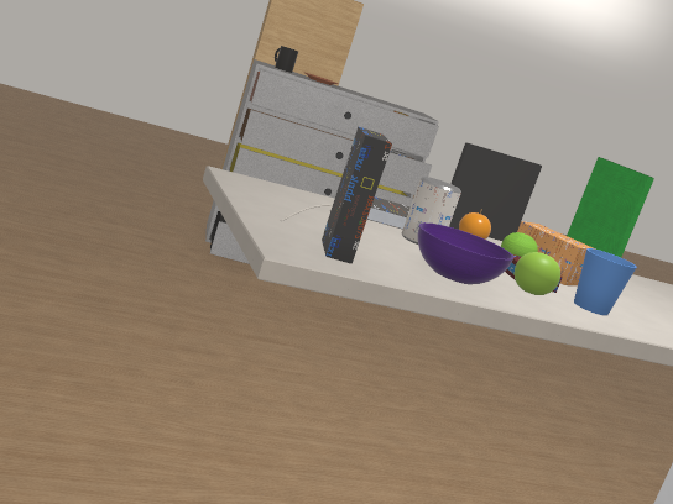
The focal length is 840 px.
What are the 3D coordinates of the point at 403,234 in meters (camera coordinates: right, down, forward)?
(0.117, -0.031, 1.459)

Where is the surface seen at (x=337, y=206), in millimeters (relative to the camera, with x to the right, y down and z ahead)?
(1, -64, 1192)

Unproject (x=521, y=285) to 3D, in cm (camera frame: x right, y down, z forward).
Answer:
(29.6, 5.4, 133.9)

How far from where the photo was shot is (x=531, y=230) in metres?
1.562

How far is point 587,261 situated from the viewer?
1.366 meters

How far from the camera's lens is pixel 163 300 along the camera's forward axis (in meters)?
2.541

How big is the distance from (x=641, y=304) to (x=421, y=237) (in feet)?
1.803

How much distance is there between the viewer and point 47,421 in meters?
1.691

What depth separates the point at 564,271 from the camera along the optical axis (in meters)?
1.509

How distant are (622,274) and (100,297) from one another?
1.563 metres

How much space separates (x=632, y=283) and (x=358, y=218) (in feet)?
2.816

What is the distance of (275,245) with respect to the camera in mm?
1140

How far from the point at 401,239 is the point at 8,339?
105.9 centimetres

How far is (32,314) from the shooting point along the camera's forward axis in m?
2.157

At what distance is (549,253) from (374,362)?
1.153 meters

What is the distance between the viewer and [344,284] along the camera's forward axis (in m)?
1.105

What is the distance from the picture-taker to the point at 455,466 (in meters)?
2.079
